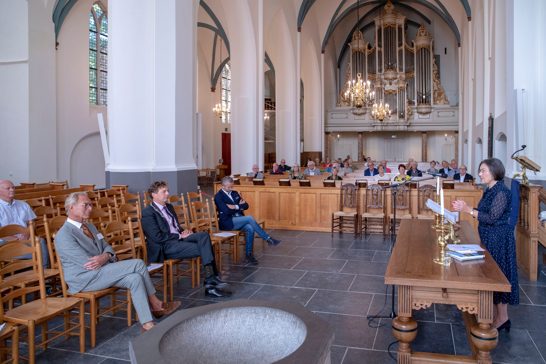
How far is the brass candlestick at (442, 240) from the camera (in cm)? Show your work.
Edges: (439, 215), (442, 264)
Real size parallel to the image plane ~ 34.5 cm
Size in pixels = sqrt((442 - 439)**2 + (264 - 215)**2) = 49 px
Focal length ~ 400 px
Distance from the camera = focal length * real size / size in pixels = 400 * 34.5 / 49 = 281.6 cm
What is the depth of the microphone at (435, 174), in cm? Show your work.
Edges: (426, 172), (447, 174)
Real size parallel to the image plane ~ 17.8 cm
Size in pixels = sqrt((447 - 426)**2 + (174 - 172)**2) = 21 px
Distance from the camera = focal length * real size / size in pixels = 400 * 17.8 / 21 = 339.0 cm
